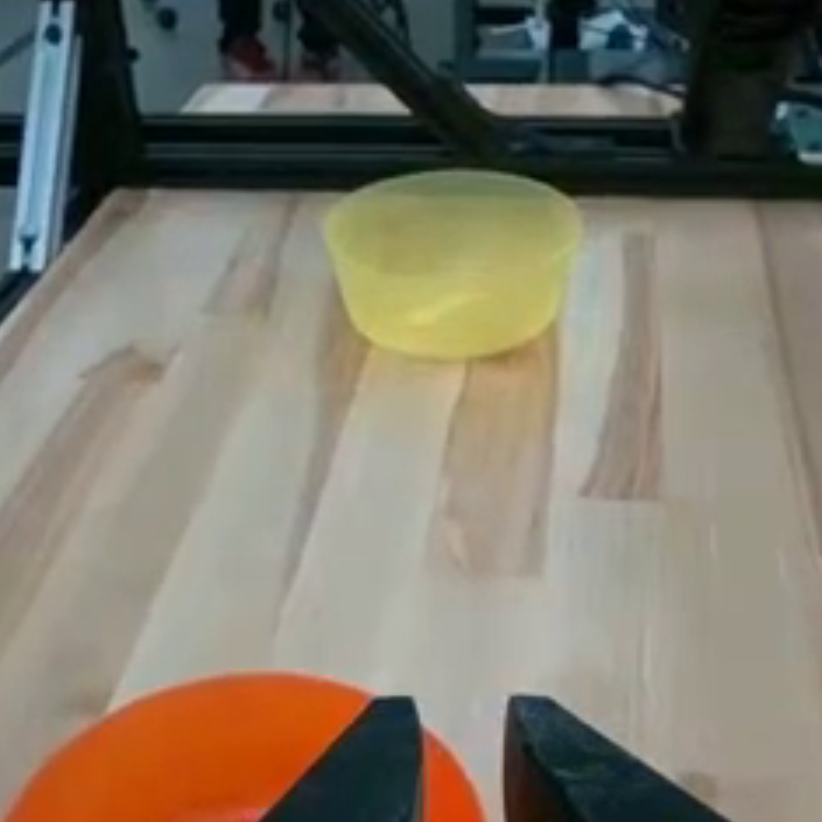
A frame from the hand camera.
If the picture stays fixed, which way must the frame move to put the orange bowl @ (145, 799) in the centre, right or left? Left
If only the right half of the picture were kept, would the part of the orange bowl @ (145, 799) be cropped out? Yes
